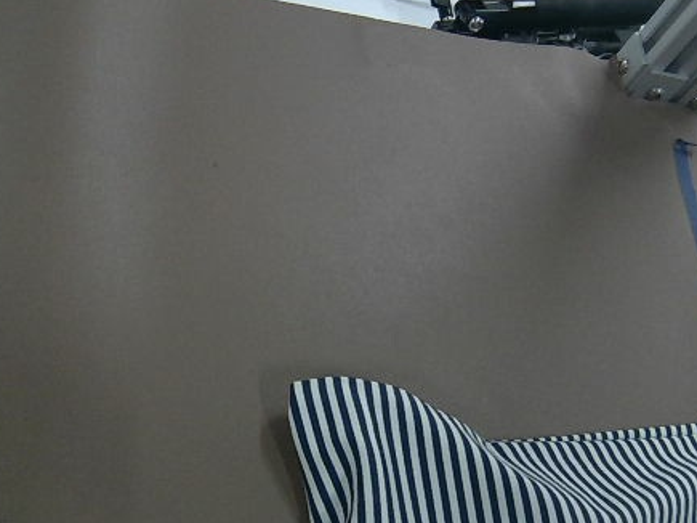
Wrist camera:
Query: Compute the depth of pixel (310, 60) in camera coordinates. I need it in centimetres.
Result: Maybe 41.0 centimetres.
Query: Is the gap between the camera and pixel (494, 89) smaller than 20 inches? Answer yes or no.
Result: Yes
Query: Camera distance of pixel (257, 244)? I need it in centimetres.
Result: Roughly 34.6 centimetres.
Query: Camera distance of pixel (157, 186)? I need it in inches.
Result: 13.6 inches, roughly.
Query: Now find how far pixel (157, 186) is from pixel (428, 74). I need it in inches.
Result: ~6.8 inches
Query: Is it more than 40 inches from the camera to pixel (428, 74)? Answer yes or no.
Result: No
